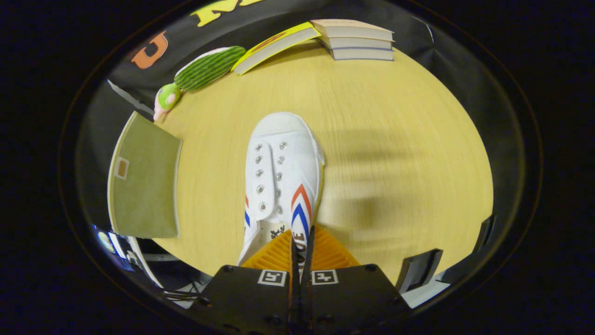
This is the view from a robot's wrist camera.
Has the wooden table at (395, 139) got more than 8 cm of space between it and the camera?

yes

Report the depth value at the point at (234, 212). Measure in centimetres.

19.4 cm

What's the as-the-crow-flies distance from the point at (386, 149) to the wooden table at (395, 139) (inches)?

1.1 in

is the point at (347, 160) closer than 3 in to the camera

no

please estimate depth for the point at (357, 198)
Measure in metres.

0.168 m

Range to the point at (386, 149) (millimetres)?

182 mm

